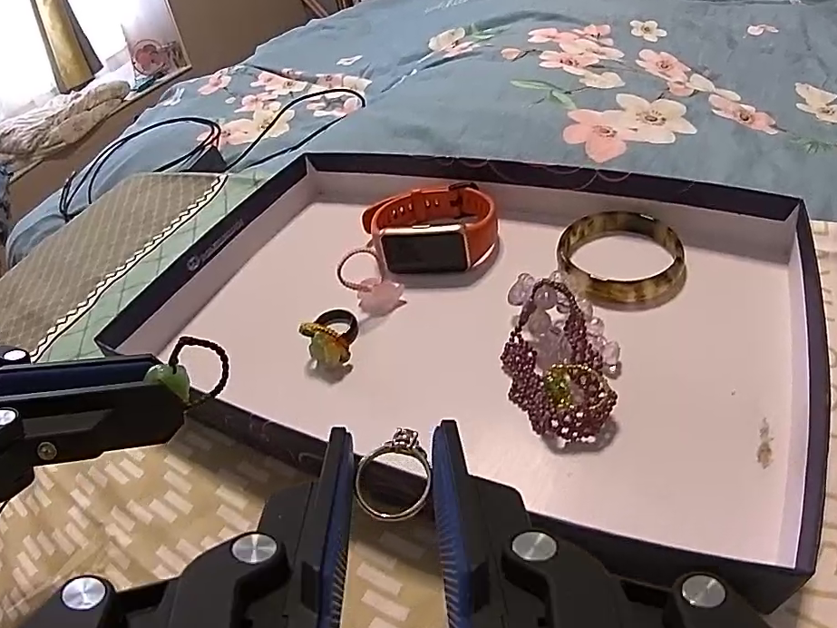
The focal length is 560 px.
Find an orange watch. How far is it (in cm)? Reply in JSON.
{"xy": [428, 230], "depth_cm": 26.1}
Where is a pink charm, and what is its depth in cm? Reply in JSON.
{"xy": [377, 295], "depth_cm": 26.1}
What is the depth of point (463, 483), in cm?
9.8
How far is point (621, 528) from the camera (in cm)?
15.7
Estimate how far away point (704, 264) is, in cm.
23.6
